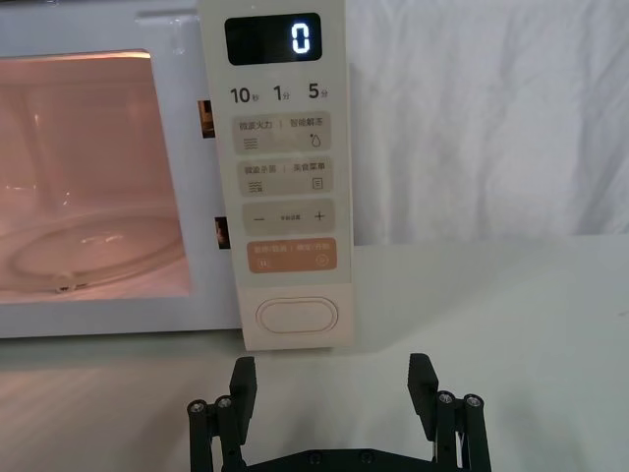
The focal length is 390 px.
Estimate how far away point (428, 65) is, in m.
0.490
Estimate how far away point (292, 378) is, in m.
0.273
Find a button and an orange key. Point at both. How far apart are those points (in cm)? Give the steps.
Button: pixel (296, 315), depth ≈ 27.1 cm
Orange key: pixel (293, 258), depth ≈ 25.5 cm
Offset across the image ≈ 4.1 cm
Depth offset = 27.1 − 25.5 = 1.6 cm
Total distance = √(offset across the image² + depth offset²) = √(4.1² + 1.6²) = 4.4 cm
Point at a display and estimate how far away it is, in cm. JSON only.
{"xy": [272, 39], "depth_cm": 21.0}
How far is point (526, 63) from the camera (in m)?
0.481
